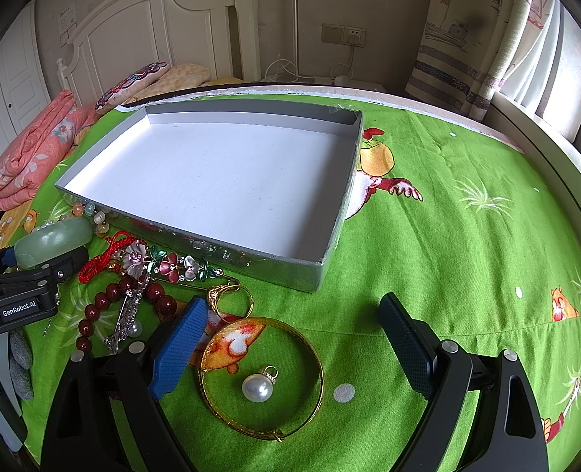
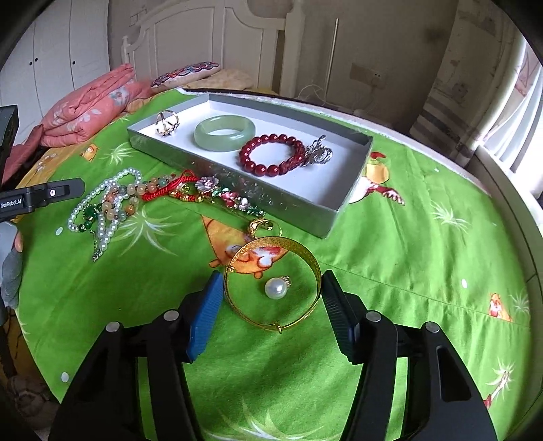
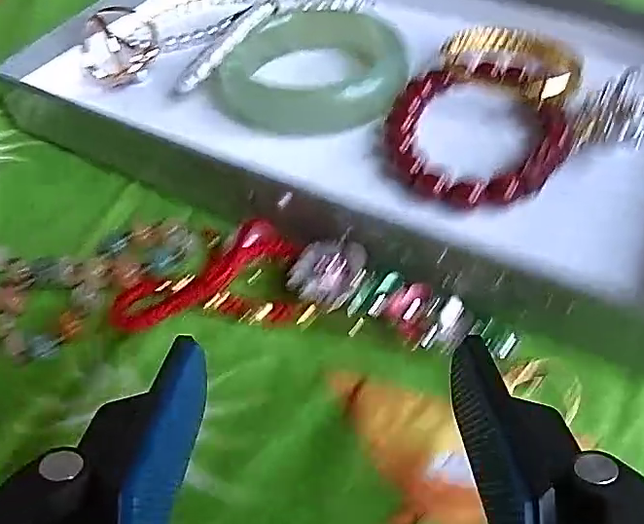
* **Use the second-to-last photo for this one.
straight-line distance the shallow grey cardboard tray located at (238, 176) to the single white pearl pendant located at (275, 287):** 90 mm.
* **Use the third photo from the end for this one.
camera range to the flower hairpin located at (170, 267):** 120 mm.
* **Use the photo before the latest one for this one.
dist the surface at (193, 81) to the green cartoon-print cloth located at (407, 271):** 1048 mm.
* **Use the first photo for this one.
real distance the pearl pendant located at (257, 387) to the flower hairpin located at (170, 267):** 79 mm.
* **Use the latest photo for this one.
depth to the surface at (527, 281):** 146 mm.
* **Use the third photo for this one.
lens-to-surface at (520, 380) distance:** 155 mm.
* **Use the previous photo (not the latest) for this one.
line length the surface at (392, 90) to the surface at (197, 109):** 937 mm.
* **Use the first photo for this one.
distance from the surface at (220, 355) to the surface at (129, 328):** 53 mm.
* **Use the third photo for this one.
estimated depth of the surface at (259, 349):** 170 mm.
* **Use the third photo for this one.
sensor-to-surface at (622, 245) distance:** 179 mm.
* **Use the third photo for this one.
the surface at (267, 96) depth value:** 221 mm.
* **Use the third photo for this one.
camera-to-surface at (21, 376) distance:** 168 mm.
